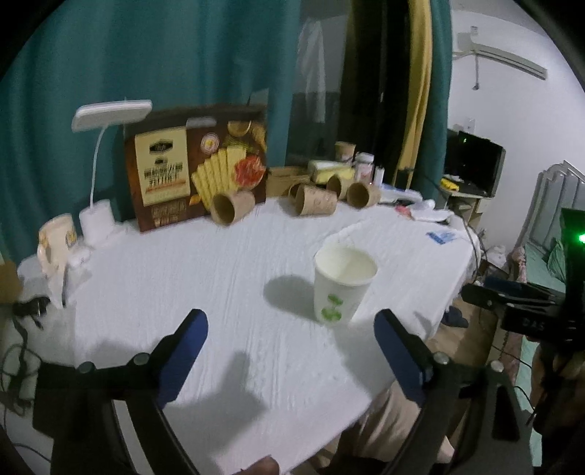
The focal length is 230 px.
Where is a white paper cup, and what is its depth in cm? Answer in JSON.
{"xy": [344, 271], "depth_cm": 27.4}
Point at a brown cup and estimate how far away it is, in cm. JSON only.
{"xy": [230, 206], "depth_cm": 48.8}
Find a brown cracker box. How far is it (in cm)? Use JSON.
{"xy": [183, 155], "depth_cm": 40.7}
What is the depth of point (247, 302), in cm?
29.5
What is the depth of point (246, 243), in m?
0.42
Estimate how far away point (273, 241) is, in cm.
42.9
